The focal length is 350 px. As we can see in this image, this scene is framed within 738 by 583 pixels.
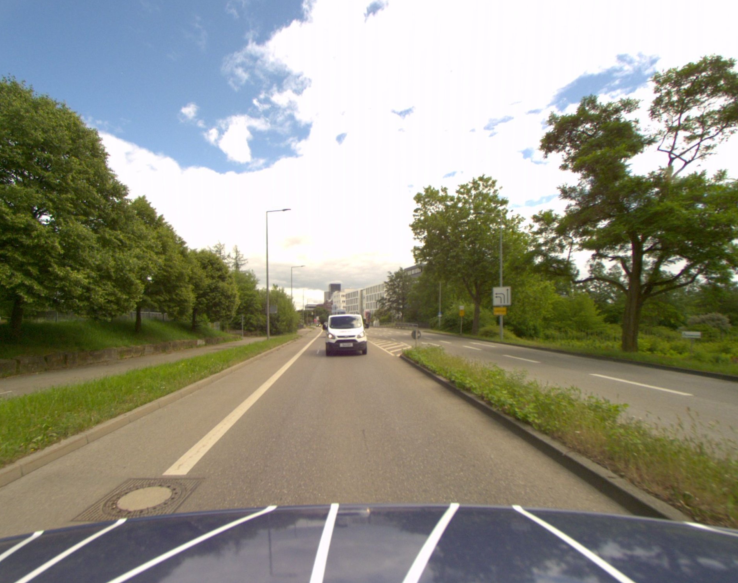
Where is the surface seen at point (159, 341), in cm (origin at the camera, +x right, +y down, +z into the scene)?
(-1459, 345, 2310)

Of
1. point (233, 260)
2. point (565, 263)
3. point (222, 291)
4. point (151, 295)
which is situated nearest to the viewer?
point (565, 263)

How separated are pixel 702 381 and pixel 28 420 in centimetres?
1518

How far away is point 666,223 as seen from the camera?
1286 centimetres

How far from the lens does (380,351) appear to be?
61.7ft

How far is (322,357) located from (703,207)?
15.1m

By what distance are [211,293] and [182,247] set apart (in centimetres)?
652

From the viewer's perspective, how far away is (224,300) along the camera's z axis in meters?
30.2

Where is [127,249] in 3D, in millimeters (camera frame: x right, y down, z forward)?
(-11504, -1968, 16069)

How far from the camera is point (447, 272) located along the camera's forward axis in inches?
1356

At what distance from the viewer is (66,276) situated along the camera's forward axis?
12.0 meters

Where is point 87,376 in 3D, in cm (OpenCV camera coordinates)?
(-1052, 315, 1199)

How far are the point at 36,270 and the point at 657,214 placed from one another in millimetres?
22638

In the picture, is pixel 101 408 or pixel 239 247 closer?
pixel 101 408

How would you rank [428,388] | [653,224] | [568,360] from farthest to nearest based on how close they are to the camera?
[568,360] > [653,224] > [428,388]

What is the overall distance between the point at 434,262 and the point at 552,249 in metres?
12.8

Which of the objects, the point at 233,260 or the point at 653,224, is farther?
the point at 233,260

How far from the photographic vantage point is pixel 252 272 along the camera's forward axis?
53.8 meters

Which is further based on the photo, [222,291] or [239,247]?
[239,247]

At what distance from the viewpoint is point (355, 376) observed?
10.4m

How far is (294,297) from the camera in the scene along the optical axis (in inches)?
2048

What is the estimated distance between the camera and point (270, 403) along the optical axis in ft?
23.6

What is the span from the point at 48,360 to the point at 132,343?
23.3ft
